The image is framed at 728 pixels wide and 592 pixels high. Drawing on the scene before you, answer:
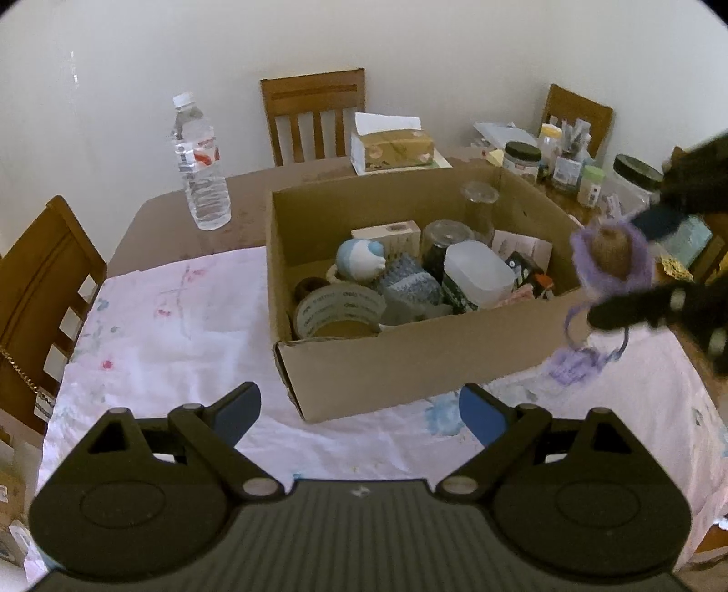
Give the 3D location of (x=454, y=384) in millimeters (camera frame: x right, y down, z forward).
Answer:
(78, 64, 270)

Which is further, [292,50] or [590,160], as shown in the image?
[292,50]

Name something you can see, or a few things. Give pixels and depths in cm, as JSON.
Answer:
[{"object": "white plastic container", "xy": [478, 278], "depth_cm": 26.3}, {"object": "counter", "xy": [182, 328], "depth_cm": 33.8}, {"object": "small carton", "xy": [391, 233], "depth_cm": 37.8}, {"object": "tape roll", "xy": [339, 310], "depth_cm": 32.8}, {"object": "blue-and-white round toy", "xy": [362, 257], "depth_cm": 32.9}, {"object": "cardboard box", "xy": [410, 360], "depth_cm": 22.2}]

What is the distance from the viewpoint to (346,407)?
25.4 cm

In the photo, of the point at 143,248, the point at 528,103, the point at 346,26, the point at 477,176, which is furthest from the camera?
the point at 528,103

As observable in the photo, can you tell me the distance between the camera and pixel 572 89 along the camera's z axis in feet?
3.461

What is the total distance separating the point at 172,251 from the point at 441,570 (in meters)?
0.534

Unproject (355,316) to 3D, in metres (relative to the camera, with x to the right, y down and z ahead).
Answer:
(-0.005, 0.009, 0.333)

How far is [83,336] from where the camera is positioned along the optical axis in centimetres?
33.3

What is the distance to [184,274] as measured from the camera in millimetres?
402

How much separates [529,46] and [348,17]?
2.646 feet

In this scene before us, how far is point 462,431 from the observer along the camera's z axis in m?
0.255

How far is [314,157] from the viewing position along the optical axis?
1.245 m

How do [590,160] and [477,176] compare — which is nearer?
[477,176]

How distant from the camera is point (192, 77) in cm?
92.5

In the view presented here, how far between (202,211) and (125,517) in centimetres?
51.0

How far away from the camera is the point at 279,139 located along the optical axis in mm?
1167

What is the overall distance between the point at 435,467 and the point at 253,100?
4.270 ft
